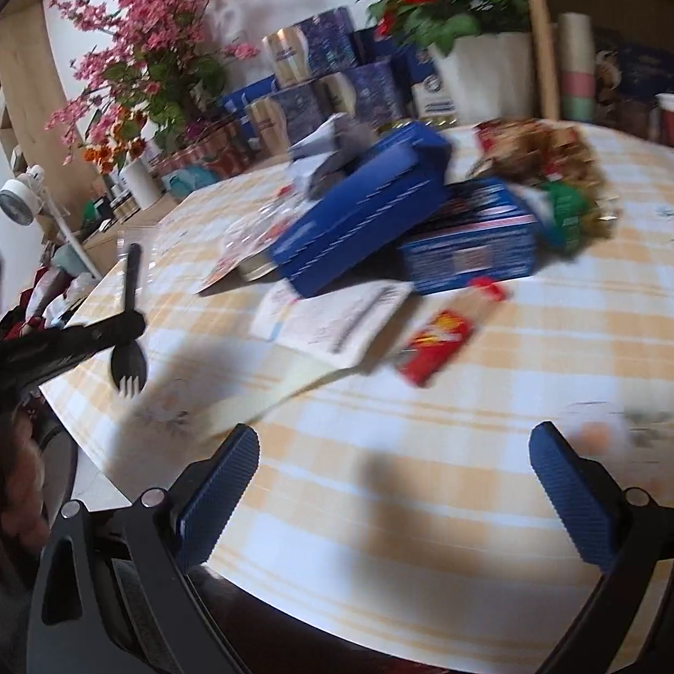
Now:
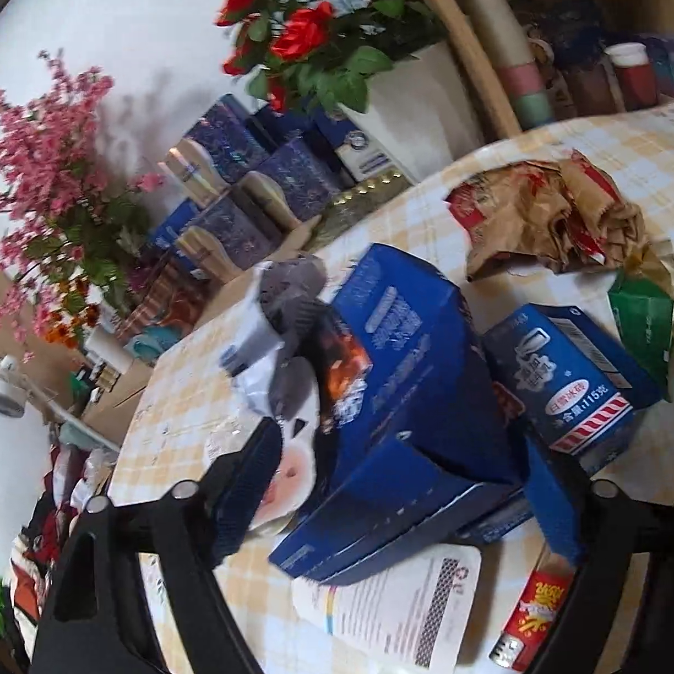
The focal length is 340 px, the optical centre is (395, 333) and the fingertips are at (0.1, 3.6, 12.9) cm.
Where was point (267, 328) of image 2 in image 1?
[331, 139]
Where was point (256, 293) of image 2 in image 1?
[328, 123]
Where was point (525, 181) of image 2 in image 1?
[530, 129]
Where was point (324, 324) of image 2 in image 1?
[361, 158]
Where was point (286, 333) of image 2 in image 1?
[339, 150]
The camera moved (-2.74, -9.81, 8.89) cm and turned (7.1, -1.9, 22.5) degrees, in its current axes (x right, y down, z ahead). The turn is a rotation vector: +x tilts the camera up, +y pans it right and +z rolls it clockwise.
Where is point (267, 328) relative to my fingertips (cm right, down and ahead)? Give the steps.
Match in image 1: (331, 139)
Lens distortion: too large to triangulate
Estimated depth ≈ 18.1 cm
Right of the camera ≈ -7.2 cm
Down from the camera ≈ -0.3 cm
Offset = (right, down, depth) - fingertips = (-7.2, -0.3, 18.1) - (0.1, 3.6, 12.9) = (-7.3, -3.9, 5.2) cm
Would the fingertips close on that exact spot? no
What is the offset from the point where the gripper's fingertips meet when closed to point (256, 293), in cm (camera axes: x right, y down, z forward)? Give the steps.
Match in image 1: (328, 123)
Lens distortion: too large to triangulate
Estimated depth ≈ 19.4 cm
Right of the camera ≈ -8.5 cm
Down from the camera ≈ -2.4 cm
Offset = (right, down, depth) - fingertips = (-8.5, -2.4, 19.4) - (0.1, 3.6, 12.9) = (-8.6, -6.0, 6.5) cm
Would the fingertips close on that exact spot? no
